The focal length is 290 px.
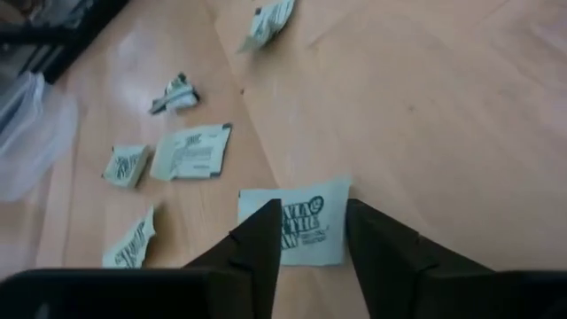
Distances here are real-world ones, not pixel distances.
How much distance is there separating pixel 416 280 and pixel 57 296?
0.199 ft

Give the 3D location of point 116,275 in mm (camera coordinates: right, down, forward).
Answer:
(-21, 14, 35)

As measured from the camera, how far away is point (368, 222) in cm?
8.3

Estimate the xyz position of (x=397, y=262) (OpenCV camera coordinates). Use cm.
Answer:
(2.6, 2.4, 6.6)

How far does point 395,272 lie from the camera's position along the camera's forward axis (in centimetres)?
6.7

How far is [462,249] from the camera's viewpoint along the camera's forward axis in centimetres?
9.6

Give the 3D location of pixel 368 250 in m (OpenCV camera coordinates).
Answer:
(0.024, 0.026, 0.083)

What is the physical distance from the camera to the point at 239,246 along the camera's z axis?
0.068 m

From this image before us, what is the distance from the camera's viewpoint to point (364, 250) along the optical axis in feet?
0.281

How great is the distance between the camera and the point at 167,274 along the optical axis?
0.115ft

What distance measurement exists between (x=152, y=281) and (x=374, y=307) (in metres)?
0.067

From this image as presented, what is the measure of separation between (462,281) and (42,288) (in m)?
0.060

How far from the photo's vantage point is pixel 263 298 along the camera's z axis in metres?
0.071

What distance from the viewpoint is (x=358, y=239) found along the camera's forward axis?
0.296 feet

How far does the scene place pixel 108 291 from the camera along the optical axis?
3.5 centimetres
